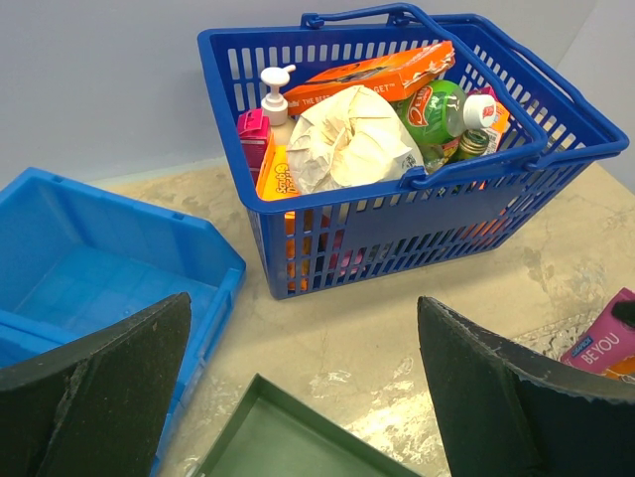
Depth-wise, of point [450, 114] and point [592, 81], the nearer is point [450, 114].
Point [416, 286] and point [35, 438] sit about 46.1 centimeters from each other.
Of the two, point [289, 165] and point [346, 287], the farther is point [346, 287].
From the viewpoint of this photo, point [357, 447] is 34.6 centimeters away.
As the crow flies, point [357, 447] to point [592, 81] is 78.6 centimeters.
Point [416, 286] appears at a camera distance of 49.6 centimeters.
Point [346, 287] lies at a distance from point [450, 114] of about 23.2 centimeters.
